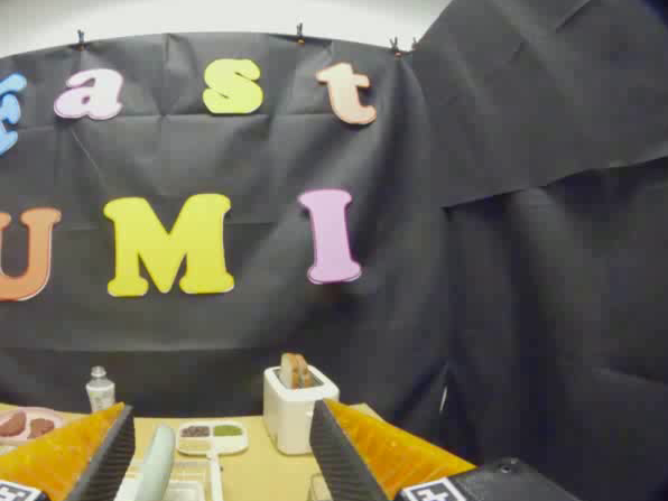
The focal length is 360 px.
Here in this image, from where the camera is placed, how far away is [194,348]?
2.878ft

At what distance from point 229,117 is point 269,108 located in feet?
0.45

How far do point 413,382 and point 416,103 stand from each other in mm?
1086

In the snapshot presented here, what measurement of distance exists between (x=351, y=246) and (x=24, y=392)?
3.579 feet

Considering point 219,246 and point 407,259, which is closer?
point 219,246

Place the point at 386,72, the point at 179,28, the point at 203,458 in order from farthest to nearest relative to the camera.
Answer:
the point at 386,72 → the point at 179,28 → the point at 203,458

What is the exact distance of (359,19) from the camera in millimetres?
1260

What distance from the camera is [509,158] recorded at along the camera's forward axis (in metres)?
0.86

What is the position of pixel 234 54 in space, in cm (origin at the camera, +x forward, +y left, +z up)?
(103.0, 27.8, 77.6)

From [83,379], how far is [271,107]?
43.08 inches

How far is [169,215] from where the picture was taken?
89.8 cm

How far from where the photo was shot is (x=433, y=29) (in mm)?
1026

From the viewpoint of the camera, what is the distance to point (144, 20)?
3.086ft

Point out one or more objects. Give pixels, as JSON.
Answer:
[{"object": "plate", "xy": [152, 478]}]

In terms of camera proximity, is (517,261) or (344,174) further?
(344,174)

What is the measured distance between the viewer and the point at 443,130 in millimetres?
1127

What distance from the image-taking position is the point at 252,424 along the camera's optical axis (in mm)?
780

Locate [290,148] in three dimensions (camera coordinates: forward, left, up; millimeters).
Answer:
(1053, 116, 354)
